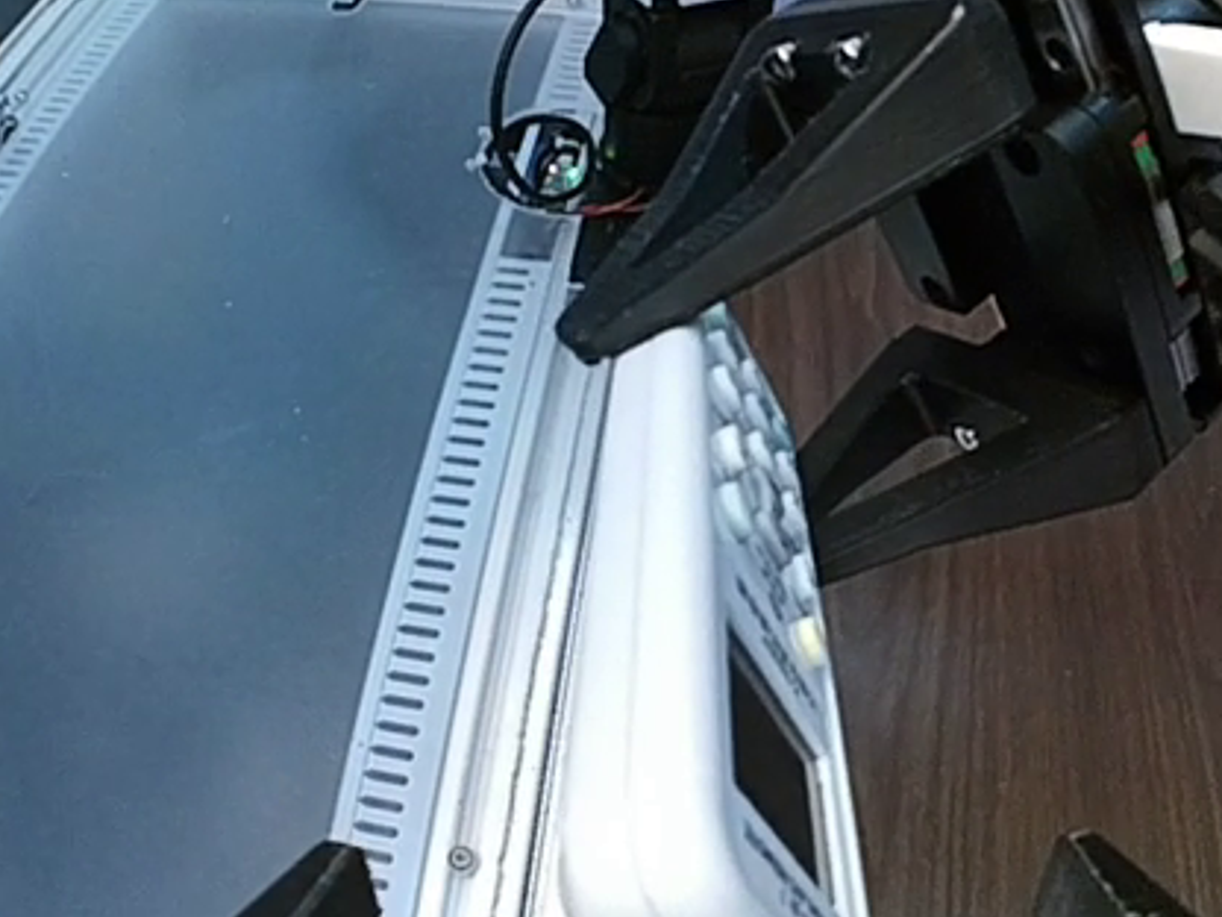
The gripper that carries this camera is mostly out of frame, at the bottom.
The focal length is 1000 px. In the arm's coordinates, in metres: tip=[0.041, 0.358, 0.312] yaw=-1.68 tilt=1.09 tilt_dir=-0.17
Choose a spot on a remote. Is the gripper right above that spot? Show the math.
Remote: at (724, 789)
Spot straight below the gripper: (709, 904)
Offset right in the image: about -0.001 m
Offset up in the image: about 0.007 m
Image right, in the arm's axes = (cos(yaw), sin(yaw)) = (cos(-1.68), sin(-1.68)) = (-0.109, -0.994)
Image up, in the arm's axes = (-sin(yaw), cos(yaw)) = (0.994, -0.109)
Move = offset right * image right + offset up * image up = -0.001 * (-0.109, -0.994) + 0.007 * (0.994, -0.109) = (0.007, 0.000) m
New position = tip + move = (0.041, 0.358) + (0.007, 0.000) = (0.048, 0.358) m
Length of the move = sqrt(0.007^2 + 0.000^2) = 0.007 m
Lined up (within 0.02 m)? 0.007 < 0.02, so yes
